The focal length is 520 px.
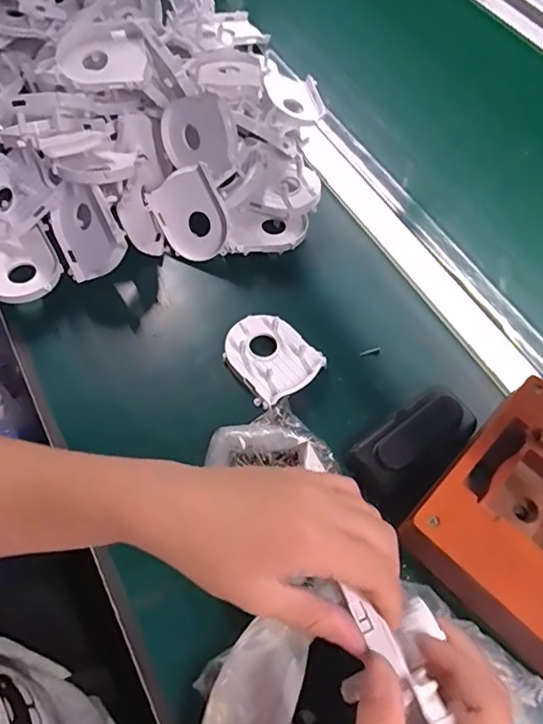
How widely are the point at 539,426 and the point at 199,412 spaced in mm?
253

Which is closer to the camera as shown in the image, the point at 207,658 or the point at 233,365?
the point at 207,658

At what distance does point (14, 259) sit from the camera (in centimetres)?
45.1

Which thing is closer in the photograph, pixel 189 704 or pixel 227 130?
pixel 189 704

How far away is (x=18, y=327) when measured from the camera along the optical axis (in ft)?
1.427

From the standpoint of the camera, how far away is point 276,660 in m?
0.301

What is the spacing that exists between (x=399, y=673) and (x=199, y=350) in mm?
294

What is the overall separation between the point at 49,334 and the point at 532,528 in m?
0.403

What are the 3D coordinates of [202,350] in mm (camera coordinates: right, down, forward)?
(-60, -10, 452)

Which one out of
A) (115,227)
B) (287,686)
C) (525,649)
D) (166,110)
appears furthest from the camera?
(166,110)

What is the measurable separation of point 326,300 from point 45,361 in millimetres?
254

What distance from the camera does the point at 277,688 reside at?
0.296 metres

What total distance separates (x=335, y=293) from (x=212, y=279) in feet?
0.384

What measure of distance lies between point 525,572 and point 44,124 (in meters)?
0.511

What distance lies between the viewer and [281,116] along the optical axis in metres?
0.533

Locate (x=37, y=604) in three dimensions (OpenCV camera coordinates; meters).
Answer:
(-0.218, 0.225, 0.482)

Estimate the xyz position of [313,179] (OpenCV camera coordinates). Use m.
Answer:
(0.040, -0.174, 0.495)

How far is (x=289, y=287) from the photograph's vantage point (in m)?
0.489

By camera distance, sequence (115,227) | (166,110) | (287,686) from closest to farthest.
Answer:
(287,686) < (115,227) < (166,110)

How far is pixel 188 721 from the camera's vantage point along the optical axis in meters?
0.310

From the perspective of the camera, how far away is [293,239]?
48.2 centimetres

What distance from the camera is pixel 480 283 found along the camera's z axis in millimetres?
499
